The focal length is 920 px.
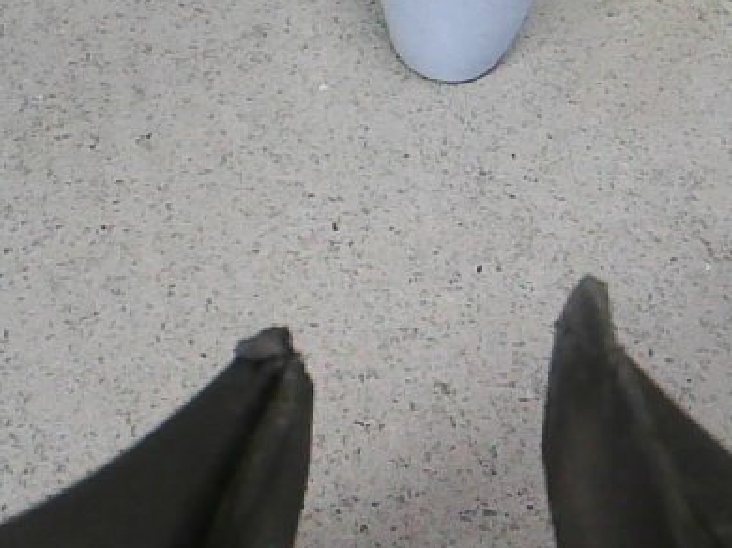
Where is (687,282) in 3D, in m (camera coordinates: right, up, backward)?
(0.132, -0.004, -0.372)

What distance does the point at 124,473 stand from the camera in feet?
0.28

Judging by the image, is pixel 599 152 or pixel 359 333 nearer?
pixel 359 333

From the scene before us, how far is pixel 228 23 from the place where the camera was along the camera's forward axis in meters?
0.43

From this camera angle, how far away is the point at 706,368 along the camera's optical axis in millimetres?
355

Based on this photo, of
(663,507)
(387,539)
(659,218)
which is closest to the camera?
(663,507)

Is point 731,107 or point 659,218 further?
point 731,107

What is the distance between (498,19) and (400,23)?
43mm

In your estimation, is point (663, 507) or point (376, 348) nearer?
point (663, 507)

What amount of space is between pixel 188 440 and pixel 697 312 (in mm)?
313

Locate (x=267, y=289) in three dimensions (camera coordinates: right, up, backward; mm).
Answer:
(-38, -6, -368)

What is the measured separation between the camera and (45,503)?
81 millimetres

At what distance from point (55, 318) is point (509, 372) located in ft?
0.56

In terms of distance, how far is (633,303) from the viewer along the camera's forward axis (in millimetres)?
367

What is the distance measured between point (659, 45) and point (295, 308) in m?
0.22

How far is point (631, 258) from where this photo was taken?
0.38 meters

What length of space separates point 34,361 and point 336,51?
7.30 inches

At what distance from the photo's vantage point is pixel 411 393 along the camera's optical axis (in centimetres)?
34.9

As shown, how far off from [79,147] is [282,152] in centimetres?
8.4

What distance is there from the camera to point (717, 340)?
0.36 m

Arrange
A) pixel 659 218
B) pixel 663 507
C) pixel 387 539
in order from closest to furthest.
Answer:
pixel 663 507, pixel 387 539, pixel 659 218

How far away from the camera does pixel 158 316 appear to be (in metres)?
0.36

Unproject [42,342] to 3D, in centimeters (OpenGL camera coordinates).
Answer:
(-11.8, -2.4, -35.7)
